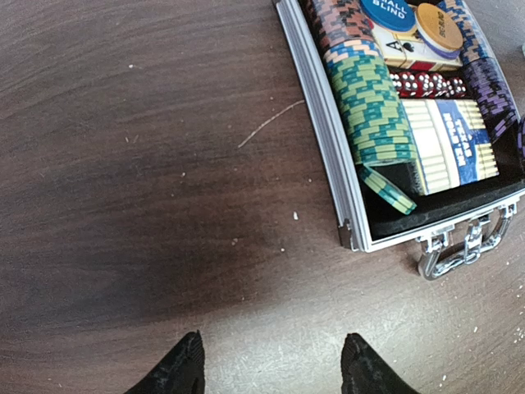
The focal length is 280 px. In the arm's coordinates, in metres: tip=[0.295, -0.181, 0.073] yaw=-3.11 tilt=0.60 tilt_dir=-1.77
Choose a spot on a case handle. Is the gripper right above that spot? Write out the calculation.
Case handle: at (432, 268)
Going straight down, the gripper lands at: (255, 311)
Offset right in the picture ≈ 0.116 m
Offset up in the picture ≈ 0.021 m
Picture right, in the arm's axes = (cos(yaw), sin(yaw)) = (cos(-3.11), sin(-3.11)) = (-1.000, -0.032)
Picture up, in the arm's axes = (-sin(yaw), cos(yaw)) = (0.032, -1.000)
Move = offset right × picture right + offset up × picture up = 0.116 × (-1.000, -0.032) + 0.021 × (0.032, -1.000) = (-0.115, -0.025) m
Target = tip + move = (0.295, -0.181) + (-0.115, -0.025) = (0.180, -0.206) m
Distance to move = √((-0.115)² + (-0.025)²) = 0.118 m
Lined up (within 0.02 m)? 0.118 ≥ 0.02, so no
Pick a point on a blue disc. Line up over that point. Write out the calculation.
Blue disc: at (394, 16)
Going straight down, the gripper lands at: (255, 311)
Offset right in the picture ≈ 0.097 m
Offset up in the picture ≈ 0.204 m
Picture right, in the arm's axes = (cos(yaw), sin(yaw)) = (cos(-3.11), sin(-3.11)) = (-1.000, -0.032)
Picture up, in the arm's axes = (-sin(yaw), cos(yaw)) = (0.032, -1.000)
Move = offset right × picture right + offset up × picture up = 0.097 × (-1.000, -0.032) + 0.204 × (0.032, -1.000) = (-0.090, -0.207) m
Target = tip + move = (0.295, -0.181) + (-0.090, -0.207) = (0.205, -0.388) m
Distance to move = √((-0.090)² + (-0.207)²) = 0.226 m
Lined up before the move (within 0.02 m)? 0.226 ≥ 0.02, so no
